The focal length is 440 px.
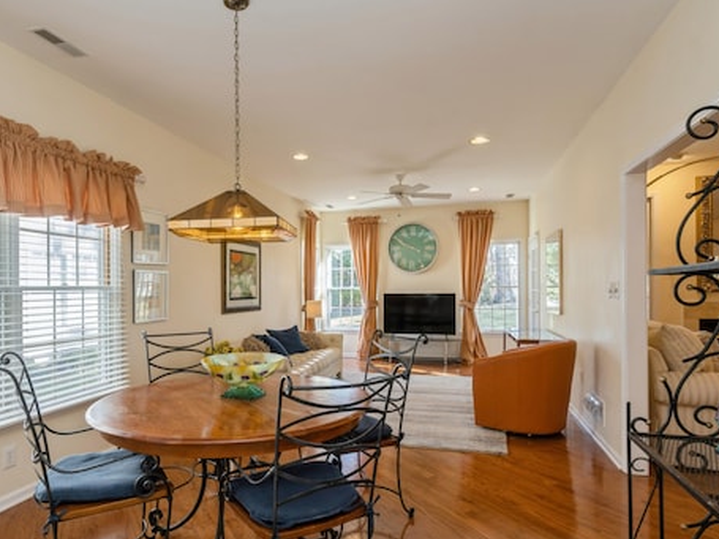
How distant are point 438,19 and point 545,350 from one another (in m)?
2.87

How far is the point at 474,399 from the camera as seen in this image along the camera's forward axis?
439 cm

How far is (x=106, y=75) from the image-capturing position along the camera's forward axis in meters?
3.03

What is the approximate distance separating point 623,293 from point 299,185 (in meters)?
4.39

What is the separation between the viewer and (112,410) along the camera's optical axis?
198 cm

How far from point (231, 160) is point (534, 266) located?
487 cm

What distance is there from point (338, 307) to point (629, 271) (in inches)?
235

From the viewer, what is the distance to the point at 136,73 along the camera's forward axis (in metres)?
3.01

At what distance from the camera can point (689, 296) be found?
17.4 feet

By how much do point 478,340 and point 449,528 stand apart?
5483 mm

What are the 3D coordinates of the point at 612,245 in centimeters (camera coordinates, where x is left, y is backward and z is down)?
(-192, -358, -18)

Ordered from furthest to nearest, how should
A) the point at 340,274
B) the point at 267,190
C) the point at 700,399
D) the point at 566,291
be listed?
the point at 340,274
the point at 267,190
the point at 566,291
the point at 700,399

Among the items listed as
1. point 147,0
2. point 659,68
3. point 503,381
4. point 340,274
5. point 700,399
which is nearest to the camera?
point 147,0

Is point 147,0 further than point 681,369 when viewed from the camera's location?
No

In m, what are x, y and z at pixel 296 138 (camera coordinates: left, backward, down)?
(0.64, -4.40, -1.29)

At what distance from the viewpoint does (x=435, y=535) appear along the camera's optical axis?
8.13 feet

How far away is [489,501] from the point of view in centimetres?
289

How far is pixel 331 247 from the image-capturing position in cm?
873

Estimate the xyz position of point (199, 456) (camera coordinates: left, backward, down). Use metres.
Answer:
(0.61, -1.63, 0.71)

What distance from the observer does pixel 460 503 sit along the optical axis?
2859 mm

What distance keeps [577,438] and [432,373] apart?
2944 mm

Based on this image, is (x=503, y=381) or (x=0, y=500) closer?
(x=0, y=500)
